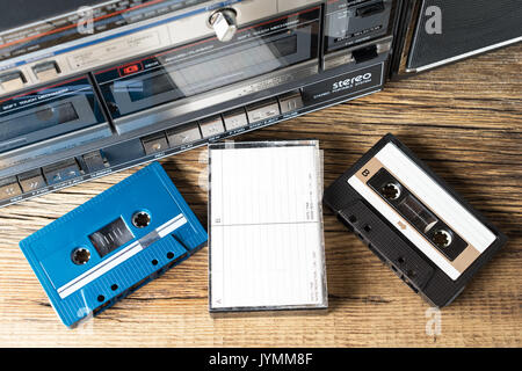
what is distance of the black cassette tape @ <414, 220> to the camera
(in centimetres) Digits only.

60.4

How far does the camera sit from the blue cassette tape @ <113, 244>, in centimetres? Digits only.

61.3

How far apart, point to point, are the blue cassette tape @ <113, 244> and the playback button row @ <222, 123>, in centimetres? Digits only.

10.2

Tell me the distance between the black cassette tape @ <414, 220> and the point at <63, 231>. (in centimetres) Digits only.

21.8

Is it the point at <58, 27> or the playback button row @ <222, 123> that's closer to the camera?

point at <58, 27>

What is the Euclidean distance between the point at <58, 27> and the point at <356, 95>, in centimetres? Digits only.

21.6

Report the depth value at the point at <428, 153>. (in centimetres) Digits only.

62.9

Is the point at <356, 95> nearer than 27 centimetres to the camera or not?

No

